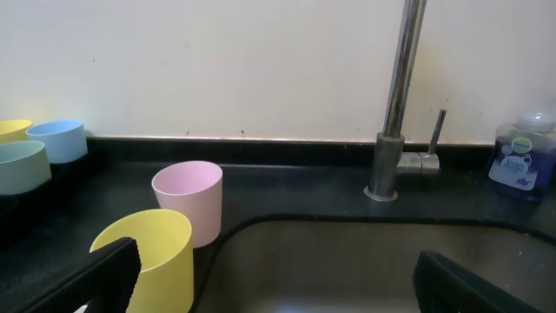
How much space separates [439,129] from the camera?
1.343 ft

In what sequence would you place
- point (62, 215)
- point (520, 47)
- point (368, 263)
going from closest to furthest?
point (368, 263), point (62, 215), point (520, 47)

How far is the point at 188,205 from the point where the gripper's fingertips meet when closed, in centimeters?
21.4

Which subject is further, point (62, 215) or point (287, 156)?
point (287, 156)

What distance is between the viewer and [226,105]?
0.491 meters

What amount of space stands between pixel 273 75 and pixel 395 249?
318mm

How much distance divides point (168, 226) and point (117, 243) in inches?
7.12

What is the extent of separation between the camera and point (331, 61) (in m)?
0.456

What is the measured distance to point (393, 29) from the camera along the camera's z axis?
1.424 ft

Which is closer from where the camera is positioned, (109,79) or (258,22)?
(258,22)

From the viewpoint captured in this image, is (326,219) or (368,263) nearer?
(368,263)

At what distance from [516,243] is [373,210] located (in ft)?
0.601

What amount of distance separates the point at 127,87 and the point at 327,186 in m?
0.374

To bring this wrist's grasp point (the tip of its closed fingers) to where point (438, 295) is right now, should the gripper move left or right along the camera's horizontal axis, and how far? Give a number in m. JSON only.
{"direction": "right", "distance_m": 0.049}

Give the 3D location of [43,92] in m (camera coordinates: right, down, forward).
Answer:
(-0.405, -0.116, 0.489)

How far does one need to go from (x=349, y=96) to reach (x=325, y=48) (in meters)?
0.088

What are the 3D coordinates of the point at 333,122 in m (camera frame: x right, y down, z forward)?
(0.099, -0.065, 0.498)

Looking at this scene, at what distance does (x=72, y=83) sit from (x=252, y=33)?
320 mm

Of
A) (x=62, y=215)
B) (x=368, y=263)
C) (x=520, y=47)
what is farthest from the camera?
(x=520, y=47)

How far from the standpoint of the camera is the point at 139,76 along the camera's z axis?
474 millimetres

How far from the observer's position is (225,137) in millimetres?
514

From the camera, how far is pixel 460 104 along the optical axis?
480 millimetres

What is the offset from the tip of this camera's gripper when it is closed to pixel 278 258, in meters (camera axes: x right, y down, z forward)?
(0.002, 0.088, 0.255)

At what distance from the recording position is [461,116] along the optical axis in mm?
488

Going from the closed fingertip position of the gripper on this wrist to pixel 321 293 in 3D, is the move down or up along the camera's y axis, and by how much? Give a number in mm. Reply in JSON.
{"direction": "down", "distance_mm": 106}

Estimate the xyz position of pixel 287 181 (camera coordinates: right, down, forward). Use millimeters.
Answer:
(19, 36, 466)

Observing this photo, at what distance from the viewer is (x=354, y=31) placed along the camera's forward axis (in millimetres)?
437
